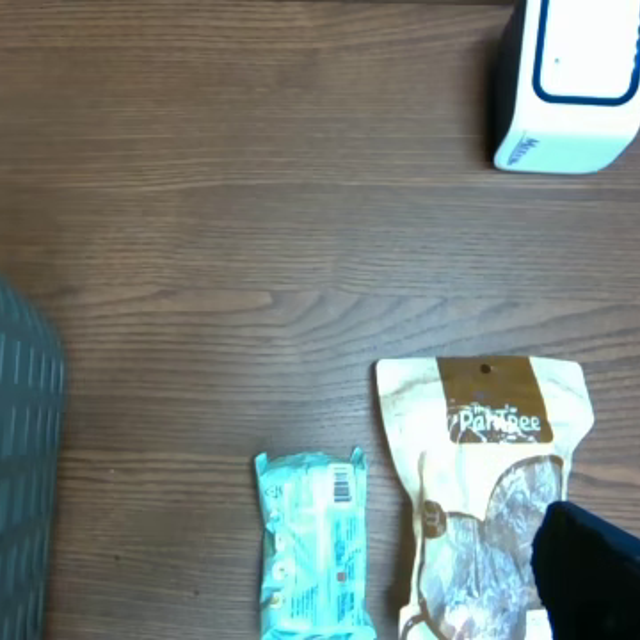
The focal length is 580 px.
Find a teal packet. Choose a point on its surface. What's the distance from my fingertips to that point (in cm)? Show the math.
Where the fingertips would meet: at (253, 526), depth ≈ 9.5 cm
Teal packet: at (313, 482), depth ≈ 39.4 cm
Ahead = object depth - fingertip depth = 39.4 - 9.5 = 29.9 cm
Right of the fingertips ≈ 3.8 cm
Down from the fingertips ≈ 7.5 cm
Total distance = sqrt(ahead^2 + right^2 + down^2) = sqrt(29.9^2 + 3.8^2 + 7.5^2) = 31.1 cm
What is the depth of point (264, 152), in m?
0.46
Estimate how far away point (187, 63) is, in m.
0.47
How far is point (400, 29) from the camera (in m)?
0.48
